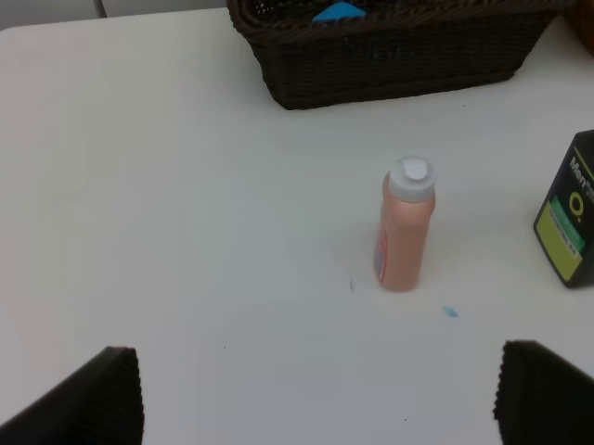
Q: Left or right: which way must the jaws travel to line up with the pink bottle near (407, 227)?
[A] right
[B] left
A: [A] right
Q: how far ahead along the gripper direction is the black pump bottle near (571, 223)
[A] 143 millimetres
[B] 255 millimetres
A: [B] 255 millimetres
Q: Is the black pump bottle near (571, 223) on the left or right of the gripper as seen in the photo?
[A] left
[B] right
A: [B] right
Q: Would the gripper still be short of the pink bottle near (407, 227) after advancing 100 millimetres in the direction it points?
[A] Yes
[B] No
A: [A] Yes
